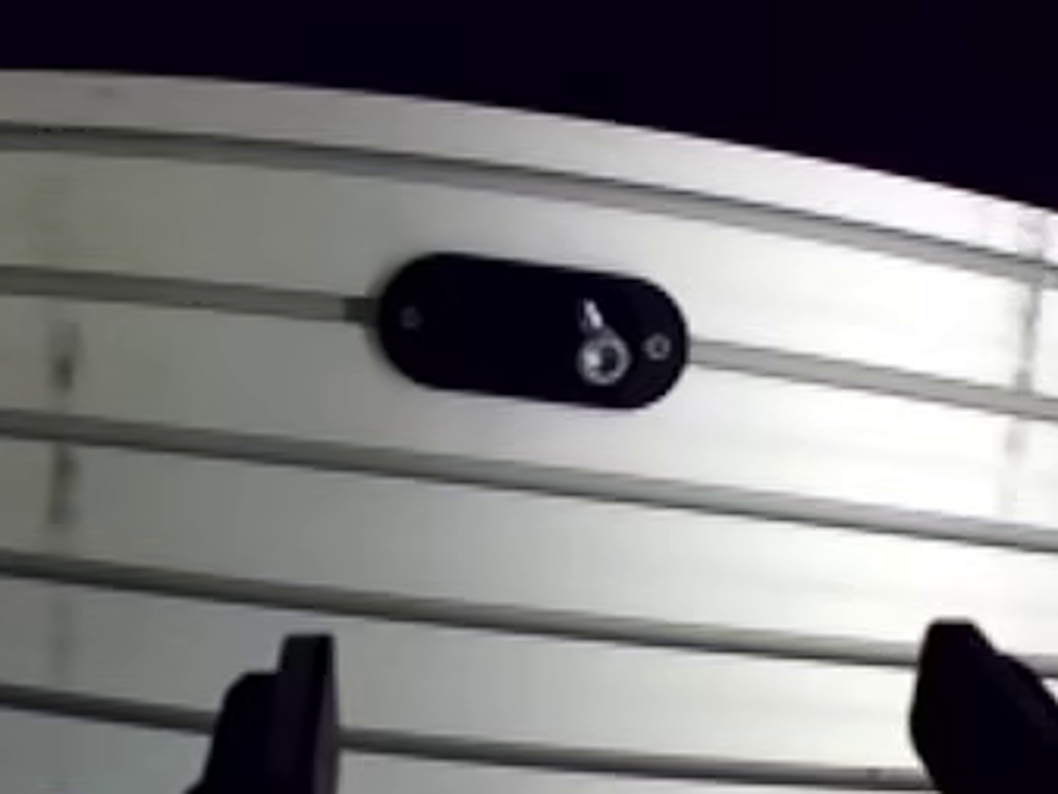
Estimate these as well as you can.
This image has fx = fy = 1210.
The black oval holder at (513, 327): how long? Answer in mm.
103mm.
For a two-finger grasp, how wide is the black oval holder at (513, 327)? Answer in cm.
About 4.4cm across.
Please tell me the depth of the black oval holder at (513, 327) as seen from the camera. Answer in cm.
I'd estimate 39.0cm.
